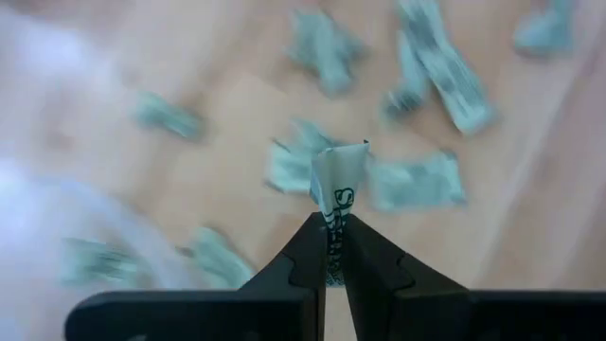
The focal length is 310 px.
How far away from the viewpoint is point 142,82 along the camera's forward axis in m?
0.252

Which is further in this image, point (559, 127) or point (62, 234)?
point (62, 234)

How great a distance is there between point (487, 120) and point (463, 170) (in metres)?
0.038

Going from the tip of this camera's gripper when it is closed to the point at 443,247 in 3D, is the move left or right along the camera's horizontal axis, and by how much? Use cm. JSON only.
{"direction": "right", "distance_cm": 8.3}

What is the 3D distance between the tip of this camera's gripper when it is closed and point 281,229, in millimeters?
116

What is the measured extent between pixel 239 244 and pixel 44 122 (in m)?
0.202

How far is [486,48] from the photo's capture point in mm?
220

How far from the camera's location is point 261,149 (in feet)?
0.756

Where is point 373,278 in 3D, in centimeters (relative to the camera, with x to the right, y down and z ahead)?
(1.5, 2.3, 6.6)

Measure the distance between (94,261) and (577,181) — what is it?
0.350 m

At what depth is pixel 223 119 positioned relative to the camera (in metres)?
0.238

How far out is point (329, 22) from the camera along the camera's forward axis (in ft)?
0.772

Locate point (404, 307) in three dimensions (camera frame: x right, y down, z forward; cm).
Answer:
(1.7, 2.3, 5.1)

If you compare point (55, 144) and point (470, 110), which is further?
point (55, 144)

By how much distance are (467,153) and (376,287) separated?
0.592ft

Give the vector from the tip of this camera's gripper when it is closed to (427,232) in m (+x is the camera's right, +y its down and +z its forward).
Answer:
(0.073, 0.021, 0.098)

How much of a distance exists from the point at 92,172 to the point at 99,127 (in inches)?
1.49

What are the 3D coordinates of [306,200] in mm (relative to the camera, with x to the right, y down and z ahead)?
(1, 19, 221)

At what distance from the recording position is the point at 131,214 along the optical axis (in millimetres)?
236

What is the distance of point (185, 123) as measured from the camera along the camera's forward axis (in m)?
0.234

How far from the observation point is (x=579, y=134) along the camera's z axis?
20.4 cm

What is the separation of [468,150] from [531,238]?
7.0 centimetres

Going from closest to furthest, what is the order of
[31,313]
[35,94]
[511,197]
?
[511,197] → [31,313] → [35,94]

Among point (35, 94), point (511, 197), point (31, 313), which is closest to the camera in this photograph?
point (511, 197)

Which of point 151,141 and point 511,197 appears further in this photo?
point 151,141

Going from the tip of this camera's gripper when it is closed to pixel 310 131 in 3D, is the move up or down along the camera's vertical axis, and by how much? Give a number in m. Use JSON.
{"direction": "up", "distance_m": 0.050}

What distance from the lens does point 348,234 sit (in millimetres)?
88
